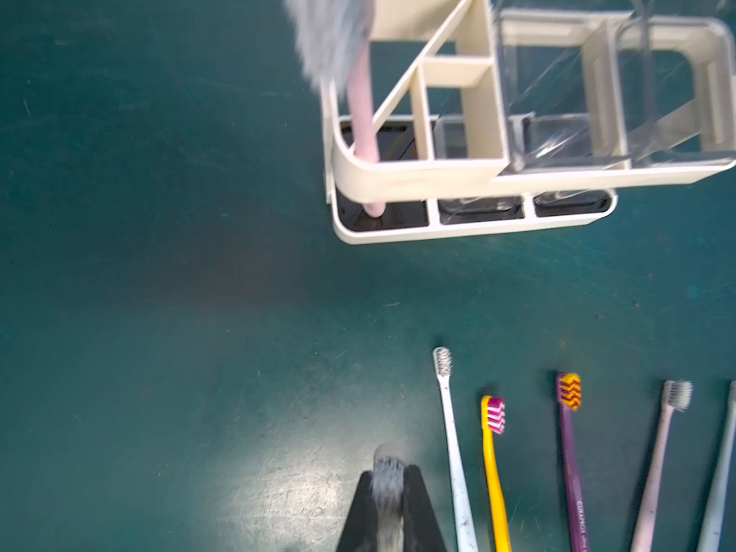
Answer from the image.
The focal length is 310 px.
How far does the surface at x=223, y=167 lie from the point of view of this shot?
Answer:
0.228 metres
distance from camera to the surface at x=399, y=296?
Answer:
0.232 metres
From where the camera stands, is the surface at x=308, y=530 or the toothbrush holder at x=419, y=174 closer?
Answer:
The toothbrush holder at x=419, y=174
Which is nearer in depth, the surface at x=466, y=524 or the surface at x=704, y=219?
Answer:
The surface at x=466, y=524
